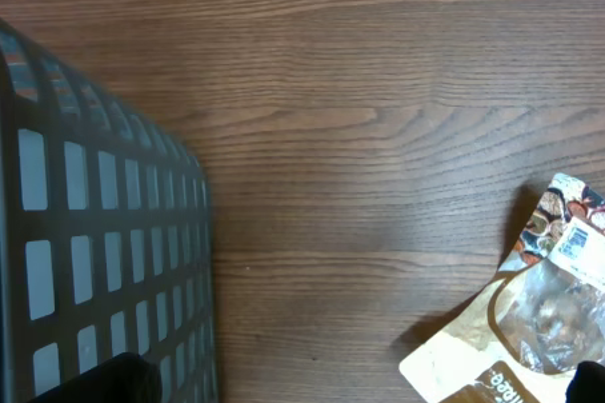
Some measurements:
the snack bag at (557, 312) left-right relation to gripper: right
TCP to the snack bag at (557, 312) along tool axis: 8.2 in
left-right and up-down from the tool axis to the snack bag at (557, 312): right by 6.2 in and down by 5.5 in
